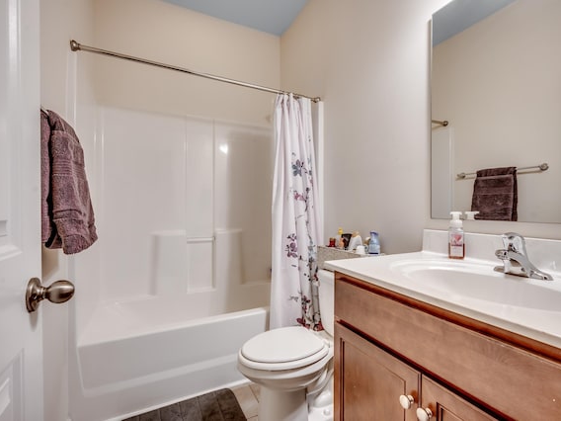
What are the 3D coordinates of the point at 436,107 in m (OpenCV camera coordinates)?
(0.67, -0.44, 1.14)

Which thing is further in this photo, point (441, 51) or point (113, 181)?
point (113, 181)

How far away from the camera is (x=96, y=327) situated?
5.01ft

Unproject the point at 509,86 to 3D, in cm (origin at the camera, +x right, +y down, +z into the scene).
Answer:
(80, -43, 92)

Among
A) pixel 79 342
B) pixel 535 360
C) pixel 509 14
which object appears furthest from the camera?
pixel 79 342

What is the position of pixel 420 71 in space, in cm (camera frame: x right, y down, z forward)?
(64, -63, 121)

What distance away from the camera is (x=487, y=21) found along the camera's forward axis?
3.23 ft

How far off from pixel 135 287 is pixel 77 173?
1.23m

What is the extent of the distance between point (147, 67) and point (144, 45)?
0.57 feet

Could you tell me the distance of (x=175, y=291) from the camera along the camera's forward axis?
2.09m

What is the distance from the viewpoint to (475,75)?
3.36ft

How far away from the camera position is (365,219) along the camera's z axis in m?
1.52

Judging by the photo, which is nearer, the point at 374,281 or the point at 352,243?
the point at 374,281

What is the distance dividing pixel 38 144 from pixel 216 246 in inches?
67.2

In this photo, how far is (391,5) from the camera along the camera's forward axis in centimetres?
136

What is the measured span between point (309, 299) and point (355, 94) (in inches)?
50.6

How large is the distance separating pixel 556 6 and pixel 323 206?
4.39ft

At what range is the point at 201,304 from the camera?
2.16 m

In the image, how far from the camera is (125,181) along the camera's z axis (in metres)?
2.02

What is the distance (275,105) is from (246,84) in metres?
0.23

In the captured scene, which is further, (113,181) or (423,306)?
(113,181)

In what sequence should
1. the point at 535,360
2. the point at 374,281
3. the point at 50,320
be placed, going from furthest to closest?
the point at 50,320 → the point at 374,281 → the point at 535,360

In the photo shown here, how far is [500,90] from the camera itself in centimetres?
95
